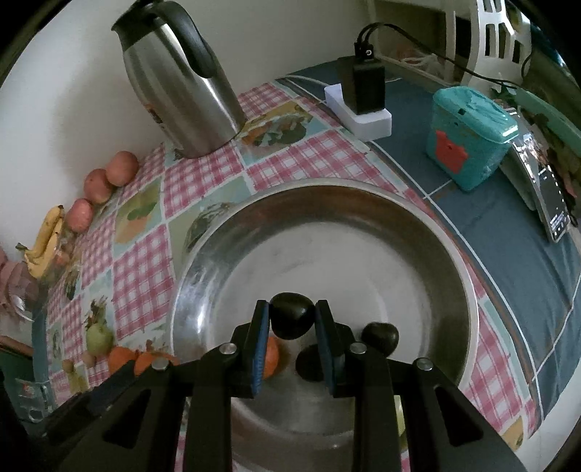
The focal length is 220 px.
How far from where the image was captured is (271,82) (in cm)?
35.0

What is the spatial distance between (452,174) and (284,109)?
24.9 cm

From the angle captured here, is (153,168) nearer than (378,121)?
No

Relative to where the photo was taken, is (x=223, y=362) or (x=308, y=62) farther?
(x=308, y=62)

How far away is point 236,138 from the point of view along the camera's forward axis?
0.938 feet

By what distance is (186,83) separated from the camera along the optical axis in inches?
7.77

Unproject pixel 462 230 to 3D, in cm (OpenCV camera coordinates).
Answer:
(15.5, -1.7, 15.6)

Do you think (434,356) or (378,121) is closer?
(434,356)

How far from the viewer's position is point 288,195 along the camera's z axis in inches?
7.09

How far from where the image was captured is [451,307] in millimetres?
118

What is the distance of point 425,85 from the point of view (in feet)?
0.845

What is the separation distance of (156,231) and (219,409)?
0.261m

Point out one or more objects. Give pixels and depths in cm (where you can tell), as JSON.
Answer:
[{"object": "phone", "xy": [552, 203]}, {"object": "teal box", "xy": [468, 134]}, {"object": "dark plum-like fruit", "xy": [292, 321], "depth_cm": 10.9}, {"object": "charger", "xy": [363, 105], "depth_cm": 19.3}]

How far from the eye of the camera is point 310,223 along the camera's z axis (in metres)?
0.189

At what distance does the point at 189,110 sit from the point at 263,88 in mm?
195

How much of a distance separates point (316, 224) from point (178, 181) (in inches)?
8.44

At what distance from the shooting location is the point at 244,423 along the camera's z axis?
12.9 centimetres

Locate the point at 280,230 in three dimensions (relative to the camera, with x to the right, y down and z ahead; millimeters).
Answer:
(-8, -17, 193)
